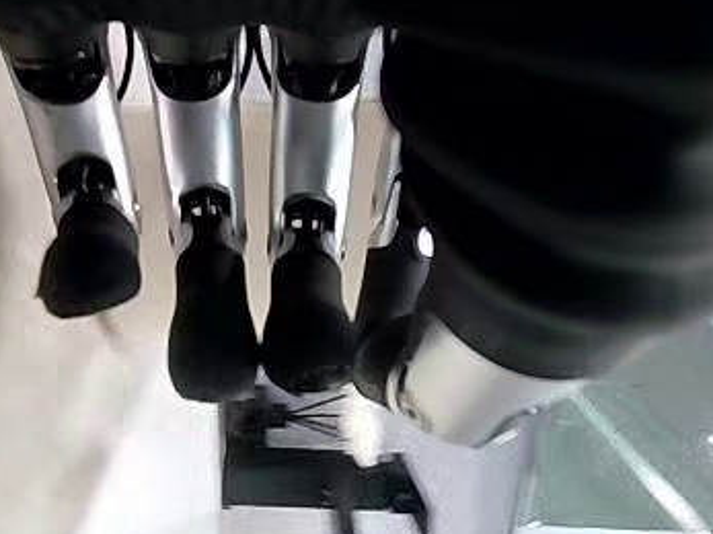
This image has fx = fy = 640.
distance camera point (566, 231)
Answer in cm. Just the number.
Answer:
6.5
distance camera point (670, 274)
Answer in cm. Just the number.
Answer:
6.8
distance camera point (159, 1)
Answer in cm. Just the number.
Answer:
7.3
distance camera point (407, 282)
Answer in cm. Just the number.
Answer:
14.6
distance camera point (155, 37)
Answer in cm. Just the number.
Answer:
10.7
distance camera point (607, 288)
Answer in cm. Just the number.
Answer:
7.0
